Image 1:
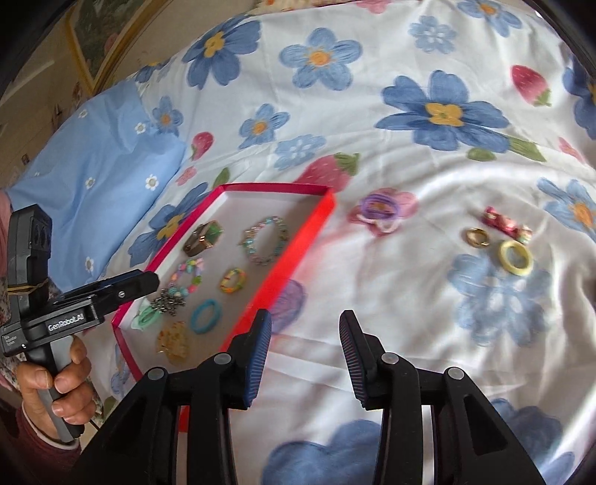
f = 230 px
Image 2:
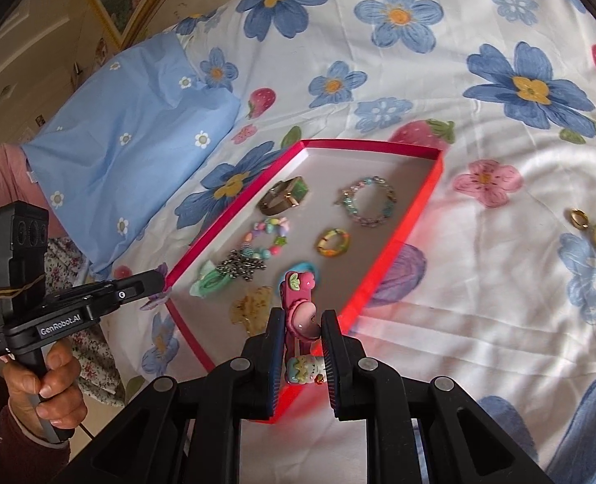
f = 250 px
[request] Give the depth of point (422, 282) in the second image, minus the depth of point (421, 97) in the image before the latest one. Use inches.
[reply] -7.1 inches
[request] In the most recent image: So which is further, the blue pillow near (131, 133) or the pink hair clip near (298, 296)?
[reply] the blue pillow
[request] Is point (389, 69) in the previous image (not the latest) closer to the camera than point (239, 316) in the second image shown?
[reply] no
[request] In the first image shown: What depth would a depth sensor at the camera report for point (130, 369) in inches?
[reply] 6.8 inches
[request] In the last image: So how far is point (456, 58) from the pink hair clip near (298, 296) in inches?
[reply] 21.2 inches
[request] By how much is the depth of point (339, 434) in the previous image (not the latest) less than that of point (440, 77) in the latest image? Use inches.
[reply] 9.9 inches
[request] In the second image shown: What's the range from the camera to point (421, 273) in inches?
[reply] 7.0 inches
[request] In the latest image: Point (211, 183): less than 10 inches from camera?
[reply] no
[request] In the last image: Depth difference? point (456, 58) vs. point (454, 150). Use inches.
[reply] 2.4 inches
